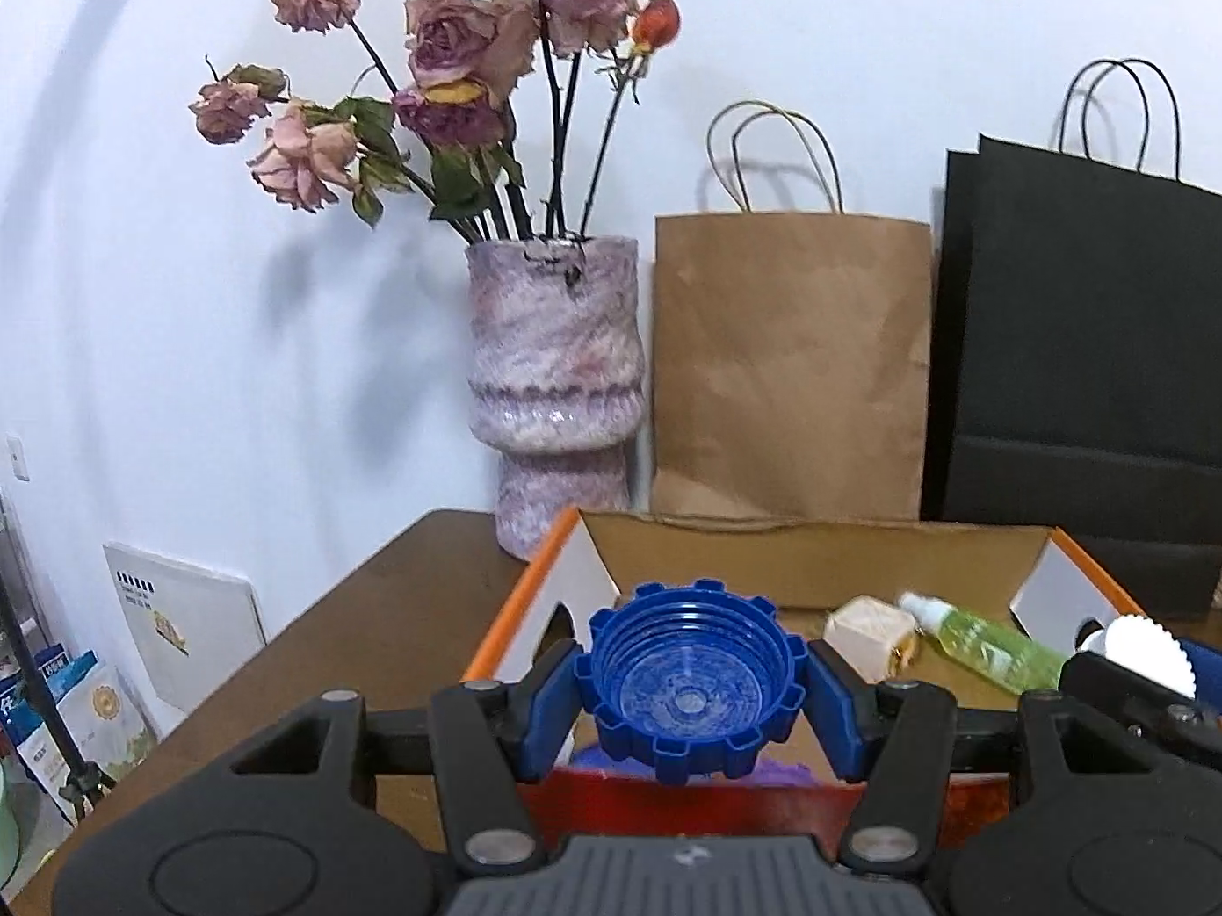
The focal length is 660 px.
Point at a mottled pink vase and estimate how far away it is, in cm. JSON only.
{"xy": [559, 357], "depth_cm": 41.8}
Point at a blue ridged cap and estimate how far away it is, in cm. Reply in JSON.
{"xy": [690, 674], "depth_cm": 15.0}
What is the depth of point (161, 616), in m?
0.785
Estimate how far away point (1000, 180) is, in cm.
35.1
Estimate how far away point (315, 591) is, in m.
0.701
